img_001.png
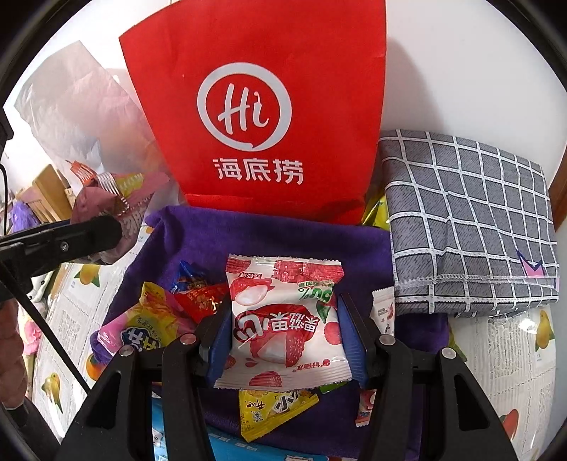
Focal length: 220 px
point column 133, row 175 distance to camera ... 10.5 cm
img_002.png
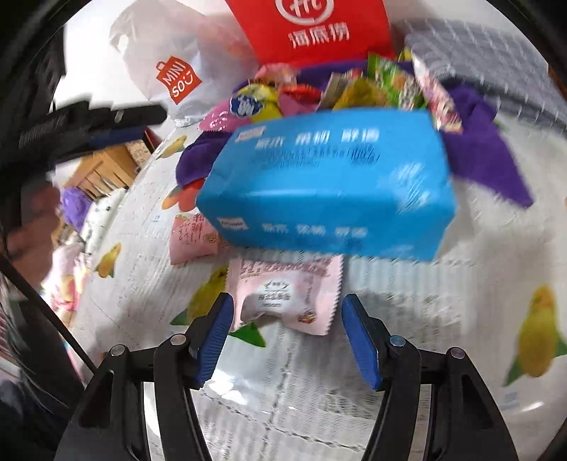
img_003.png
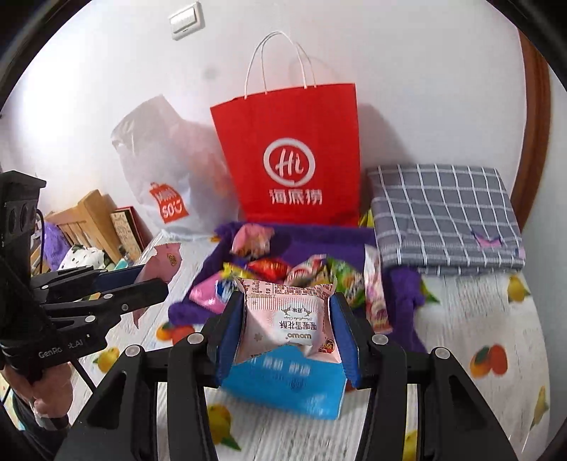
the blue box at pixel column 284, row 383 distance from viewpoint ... 18.4 cm
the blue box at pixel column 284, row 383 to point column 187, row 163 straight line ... 37.6 cm
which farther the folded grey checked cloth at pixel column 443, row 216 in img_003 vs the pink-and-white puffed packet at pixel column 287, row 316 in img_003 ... the folded grey checked cloth
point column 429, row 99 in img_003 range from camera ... 29.8 cm
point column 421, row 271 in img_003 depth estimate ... 30.3 cm
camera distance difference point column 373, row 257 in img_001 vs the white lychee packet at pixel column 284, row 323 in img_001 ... 11.5 cm
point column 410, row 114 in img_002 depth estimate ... 10.9 cm
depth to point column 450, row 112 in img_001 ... 20.1 cm
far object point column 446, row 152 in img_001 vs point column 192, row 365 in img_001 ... point column 446, row 152 in img_001
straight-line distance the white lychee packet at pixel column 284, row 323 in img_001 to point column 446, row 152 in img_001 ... 28.6 cm
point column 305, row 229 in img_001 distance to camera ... 23.1 cm
